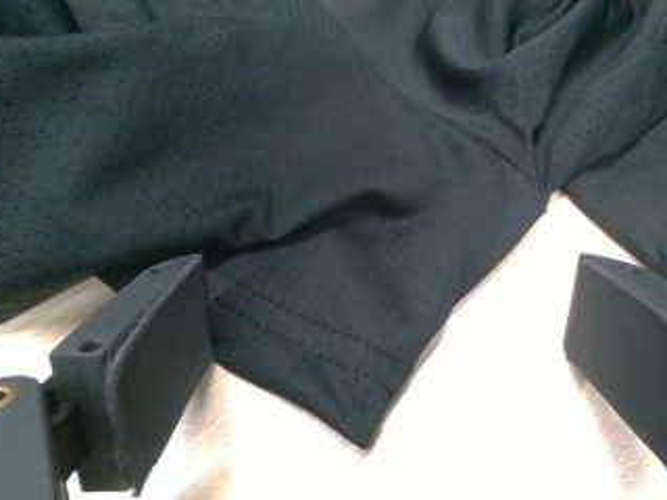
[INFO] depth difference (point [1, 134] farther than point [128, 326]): 0.029 m
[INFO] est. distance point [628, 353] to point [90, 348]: 0.084 m
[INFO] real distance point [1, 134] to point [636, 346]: 0.128 m
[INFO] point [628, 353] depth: 0.075 m
